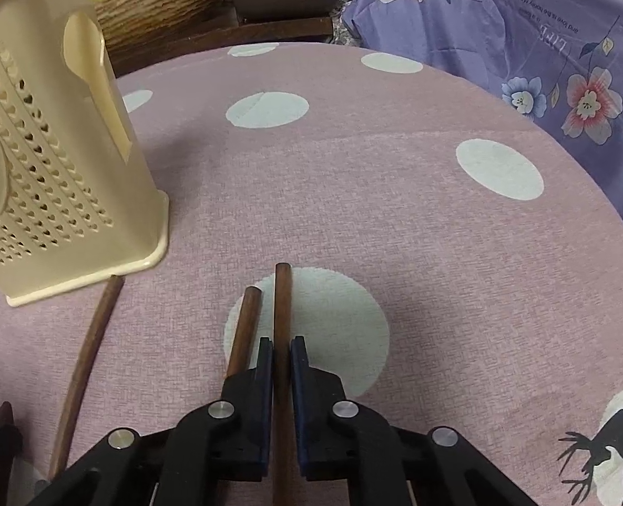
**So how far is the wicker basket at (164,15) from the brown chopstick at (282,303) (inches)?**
It comes to 26.3 in.

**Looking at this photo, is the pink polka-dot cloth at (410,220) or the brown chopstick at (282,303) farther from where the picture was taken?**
The pink polka-dot cloth.

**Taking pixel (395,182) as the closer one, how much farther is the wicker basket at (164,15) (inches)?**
Roughly 11.1 in.

